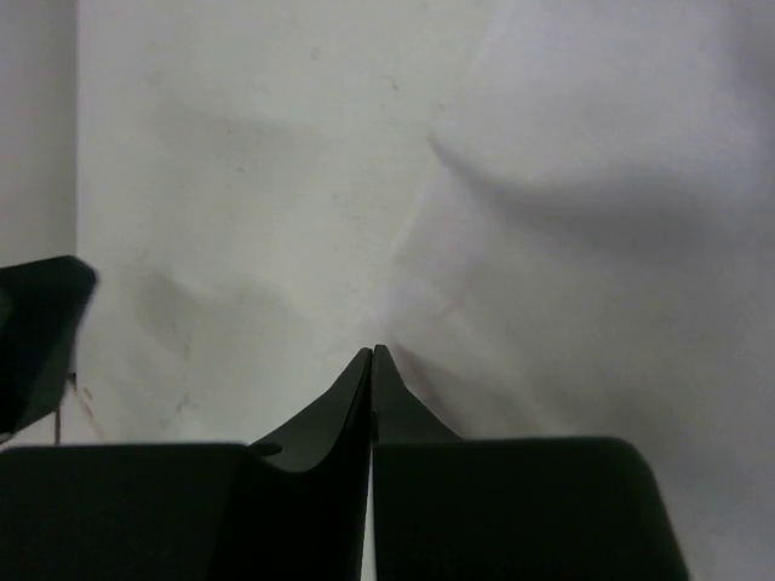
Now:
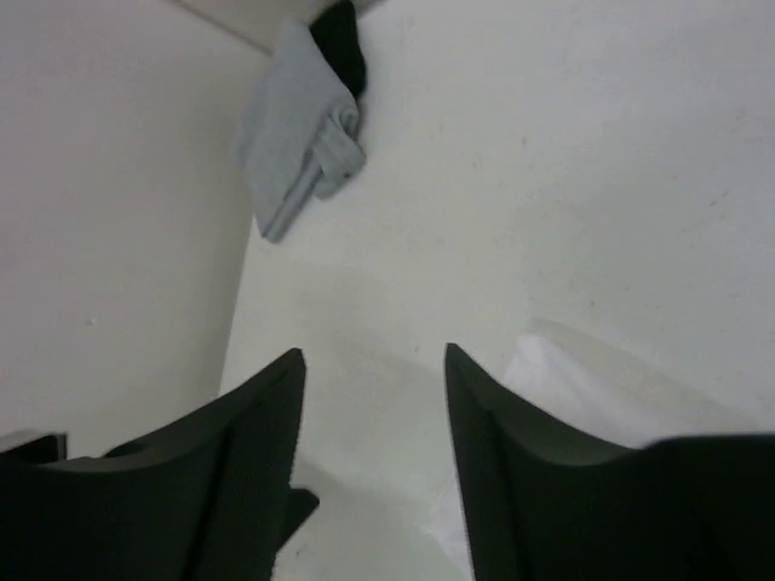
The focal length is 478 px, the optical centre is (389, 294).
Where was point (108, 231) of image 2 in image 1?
out of view
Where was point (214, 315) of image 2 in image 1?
[60, 108]
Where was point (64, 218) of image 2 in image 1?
out of view
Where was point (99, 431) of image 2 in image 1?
out of view
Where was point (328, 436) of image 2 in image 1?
[199, 237]
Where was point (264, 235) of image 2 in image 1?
out of view
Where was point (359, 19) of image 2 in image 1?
out of view
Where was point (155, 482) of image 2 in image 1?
on the gripper
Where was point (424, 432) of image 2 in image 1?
[331, 194]
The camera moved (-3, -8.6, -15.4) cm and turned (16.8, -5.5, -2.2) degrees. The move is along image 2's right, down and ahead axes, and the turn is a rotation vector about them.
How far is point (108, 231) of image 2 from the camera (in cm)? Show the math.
Match in image 1: out of view, so can't triangulate
Depth ≈ 63.3 cm
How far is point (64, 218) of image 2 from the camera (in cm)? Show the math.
Match in image 1: out of view, so can't triangulate
Depth ≈ 60.0 cm
